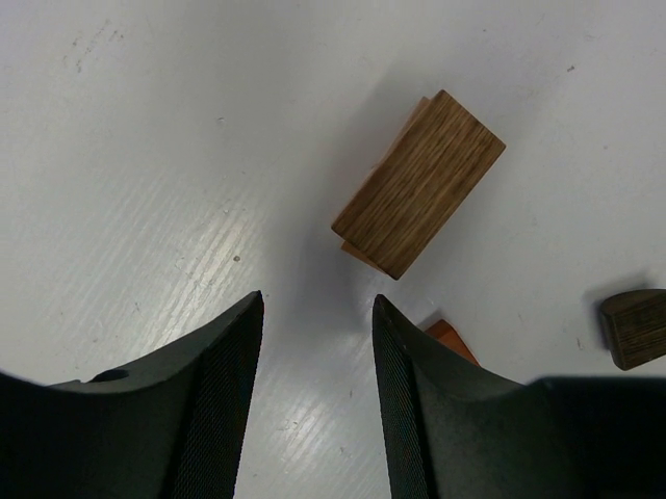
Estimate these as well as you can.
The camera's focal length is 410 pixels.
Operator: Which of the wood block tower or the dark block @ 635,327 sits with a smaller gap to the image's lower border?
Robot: the dark block
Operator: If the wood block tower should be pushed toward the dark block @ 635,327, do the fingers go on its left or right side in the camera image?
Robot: left
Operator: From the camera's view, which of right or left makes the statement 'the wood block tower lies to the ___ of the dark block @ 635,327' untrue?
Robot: right
